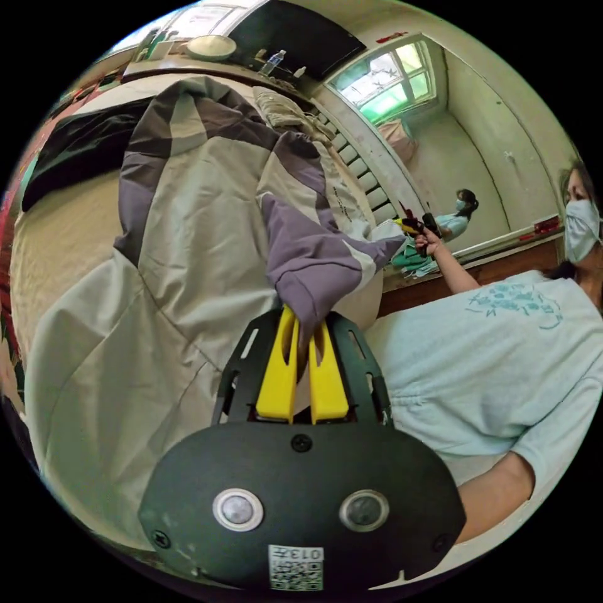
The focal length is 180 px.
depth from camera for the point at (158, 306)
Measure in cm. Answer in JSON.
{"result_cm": 13.9}
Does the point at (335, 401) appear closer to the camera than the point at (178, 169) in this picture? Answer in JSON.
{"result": true}
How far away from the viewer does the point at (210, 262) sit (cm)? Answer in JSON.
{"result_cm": 19.4}
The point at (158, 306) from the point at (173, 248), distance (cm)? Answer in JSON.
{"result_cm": 7.3}
